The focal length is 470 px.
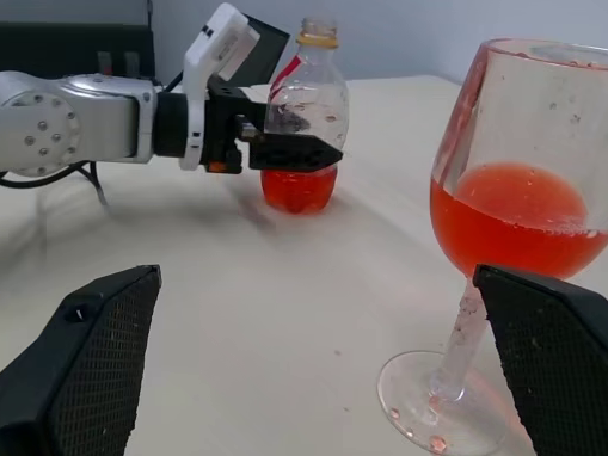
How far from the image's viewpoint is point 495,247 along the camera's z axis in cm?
17.8

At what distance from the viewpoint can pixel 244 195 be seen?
42.6 centimetres

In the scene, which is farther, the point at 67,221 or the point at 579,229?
the point at 67,221

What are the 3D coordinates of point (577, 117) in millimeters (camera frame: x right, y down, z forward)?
(86, -35, 155)

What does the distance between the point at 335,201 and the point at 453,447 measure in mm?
247

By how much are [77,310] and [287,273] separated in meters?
0.262

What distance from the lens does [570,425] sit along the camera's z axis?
7.6cm

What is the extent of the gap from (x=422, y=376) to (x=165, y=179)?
0.285 metres

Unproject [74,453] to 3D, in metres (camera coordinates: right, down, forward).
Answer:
(-0.031, 0.030, 0.061)

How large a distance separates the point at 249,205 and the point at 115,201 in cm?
11.3

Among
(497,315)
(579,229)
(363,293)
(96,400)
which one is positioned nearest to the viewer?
(96,400)

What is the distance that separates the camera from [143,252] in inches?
13.21

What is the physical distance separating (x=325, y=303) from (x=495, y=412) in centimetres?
11.4

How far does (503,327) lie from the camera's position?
0.317 feet

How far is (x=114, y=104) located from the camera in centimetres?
32.0

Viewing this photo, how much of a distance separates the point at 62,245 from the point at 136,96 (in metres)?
0.120

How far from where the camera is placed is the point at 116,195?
40.0 cm

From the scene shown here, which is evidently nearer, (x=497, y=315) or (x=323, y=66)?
(x=497, y=315)

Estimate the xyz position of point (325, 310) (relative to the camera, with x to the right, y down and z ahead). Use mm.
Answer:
(14, 54, 306)

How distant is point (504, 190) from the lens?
6.67 inches

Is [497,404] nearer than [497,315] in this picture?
No

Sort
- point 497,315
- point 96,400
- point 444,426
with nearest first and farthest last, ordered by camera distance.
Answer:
1. point 96,400
2. point 497,315
3. point 444,426

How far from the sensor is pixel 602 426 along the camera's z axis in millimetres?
69
